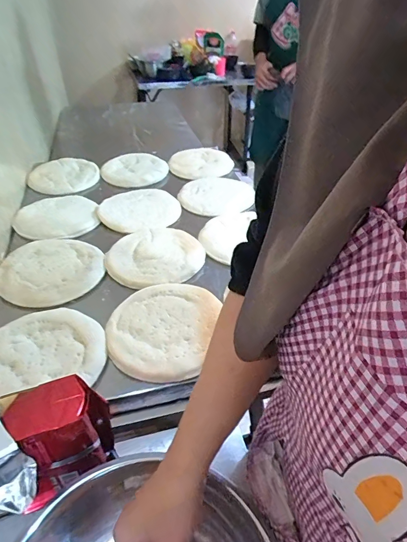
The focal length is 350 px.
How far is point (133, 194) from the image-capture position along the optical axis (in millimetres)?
973

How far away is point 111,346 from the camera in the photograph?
0.550m

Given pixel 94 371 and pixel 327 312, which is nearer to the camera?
pixel 327 312

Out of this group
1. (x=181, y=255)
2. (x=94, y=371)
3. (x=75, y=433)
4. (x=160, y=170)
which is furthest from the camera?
(x=160, y=170)

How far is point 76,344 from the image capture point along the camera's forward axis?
55.7cm

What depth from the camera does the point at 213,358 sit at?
326mm

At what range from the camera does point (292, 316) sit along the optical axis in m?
0.205

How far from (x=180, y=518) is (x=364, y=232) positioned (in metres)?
0.277

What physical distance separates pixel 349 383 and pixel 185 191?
869mm

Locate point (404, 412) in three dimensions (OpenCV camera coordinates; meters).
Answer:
(0.075, 0.053, 0.132)

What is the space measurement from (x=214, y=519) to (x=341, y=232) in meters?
0.369

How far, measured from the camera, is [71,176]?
1.069 metres

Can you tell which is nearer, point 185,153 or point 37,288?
point 37,288

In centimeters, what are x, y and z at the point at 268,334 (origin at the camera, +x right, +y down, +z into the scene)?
(4.0, 4.0, 22.1)

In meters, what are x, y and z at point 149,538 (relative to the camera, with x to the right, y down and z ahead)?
(-0.046, 0.226, 0.298)

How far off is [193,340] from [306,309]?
37.7 centimetres

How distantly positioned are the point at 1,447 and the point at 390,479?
13.89 inches

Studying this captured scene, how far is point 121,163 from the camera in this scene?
1.117 m

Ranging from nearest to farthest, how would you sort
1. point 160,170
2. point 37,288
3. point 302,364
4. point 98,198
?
point 302,364 → point 37,288 → point 98,198 → point 160,170

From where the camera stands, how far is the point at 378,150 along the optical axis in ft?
0.494

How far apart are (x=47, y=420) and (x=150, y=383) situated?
0.566 ft

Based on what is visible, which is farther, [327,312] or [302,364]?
[302,364]

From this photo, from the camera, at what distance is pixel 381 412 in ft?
0.459
